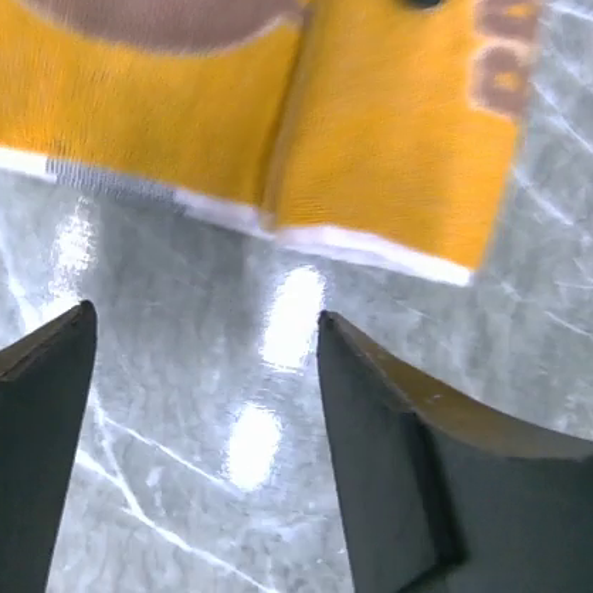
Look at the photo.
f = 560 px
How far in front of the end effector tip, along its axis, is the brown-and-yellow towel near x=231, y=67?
~9.6 cm
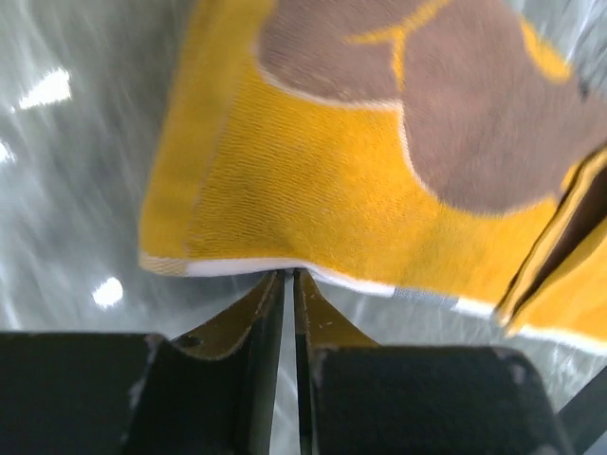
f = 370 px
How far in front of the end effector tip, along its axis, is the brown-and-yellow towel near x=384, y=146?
~3.8 cm
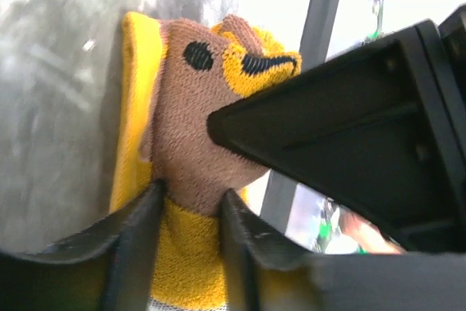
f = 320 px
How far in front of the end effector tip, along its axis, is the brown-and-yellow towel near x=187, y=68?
~2.6 cm
